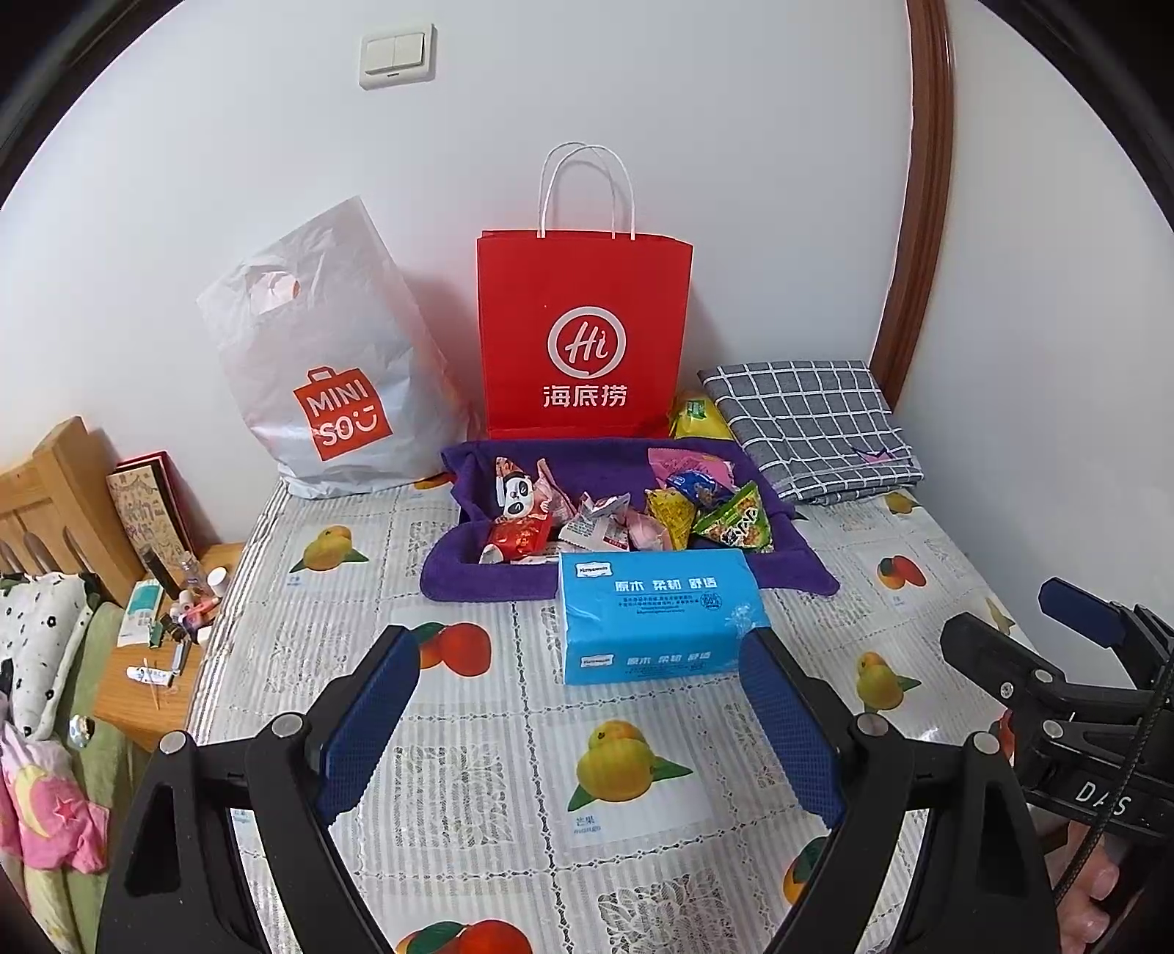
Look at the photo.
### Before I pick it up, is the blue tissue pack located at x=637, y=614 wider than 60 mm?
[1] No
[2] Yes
[2]

